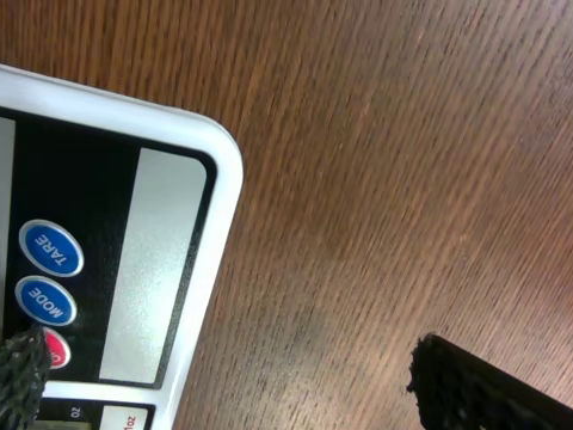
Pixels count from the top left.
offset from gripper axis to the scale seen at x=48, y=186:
Left: 0.039 m, up: 0.042 m
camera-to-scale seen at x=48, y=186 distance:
0.080 m
